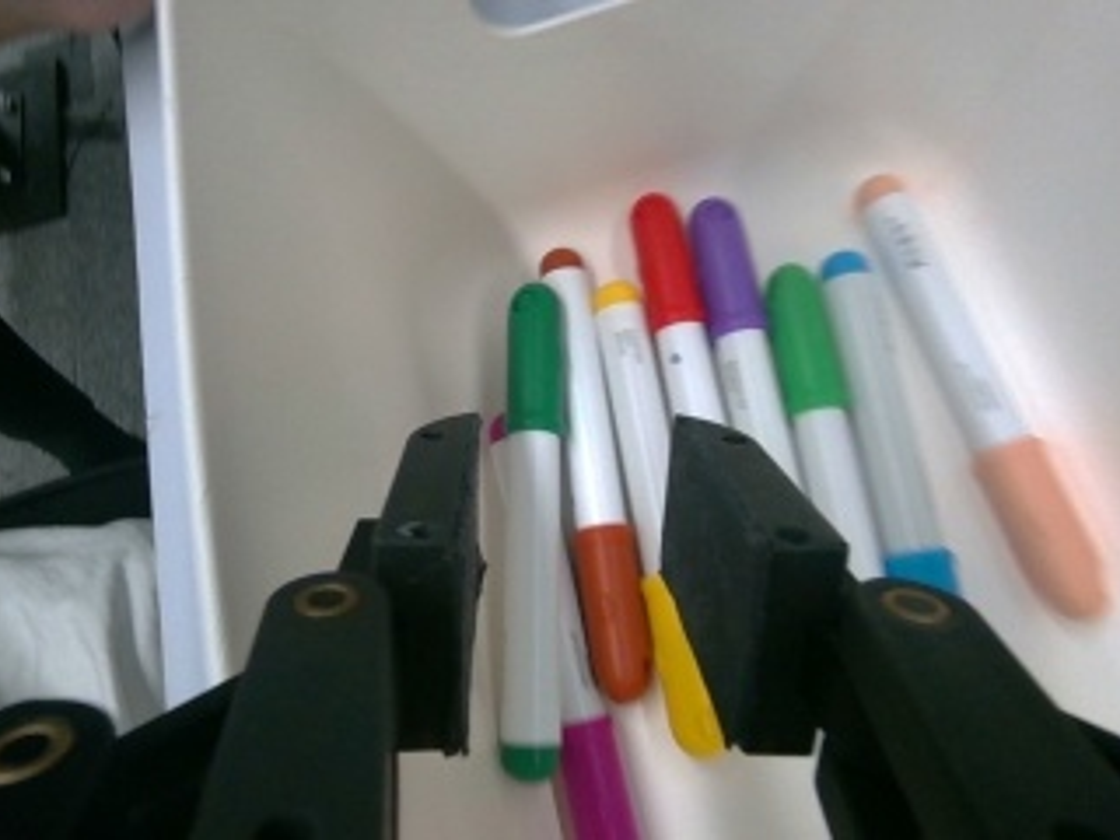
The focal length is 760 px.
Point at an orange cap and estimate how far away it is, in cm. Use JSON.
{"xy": [617, 621], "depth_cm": 20.0}
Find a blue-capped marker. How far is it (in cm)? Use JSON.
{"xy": [915, 554], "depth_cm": 19.2}
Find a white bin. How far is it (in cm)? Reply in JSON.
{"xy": [379, 148], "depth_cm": 18.5}
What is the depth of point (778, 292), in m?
0.219
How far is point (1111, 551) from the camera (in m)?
0.195
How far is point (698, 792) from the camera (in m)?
0.202
